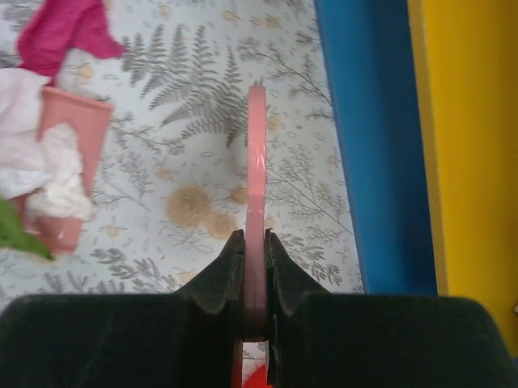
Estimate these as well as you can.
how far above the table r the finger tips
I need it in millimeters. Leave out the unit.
183
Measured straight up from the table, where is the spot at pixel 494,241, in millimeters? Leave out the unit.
133
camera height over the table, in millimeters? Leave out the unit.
323
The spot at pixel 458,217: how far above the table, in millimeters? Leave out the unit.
134
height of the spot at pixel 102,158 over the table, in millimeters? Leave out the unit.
0
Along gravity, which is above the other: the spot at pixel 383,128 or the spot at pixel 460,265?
spot at pixel 460,265
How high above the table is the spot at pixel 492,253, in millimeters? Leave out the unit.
133
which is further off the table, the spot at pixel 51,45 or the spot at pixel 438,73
spot at pixel 438,73
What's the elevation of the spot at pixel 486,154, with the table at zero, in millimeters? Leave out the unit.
134
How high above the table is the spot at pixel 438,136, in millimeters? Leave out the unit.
135
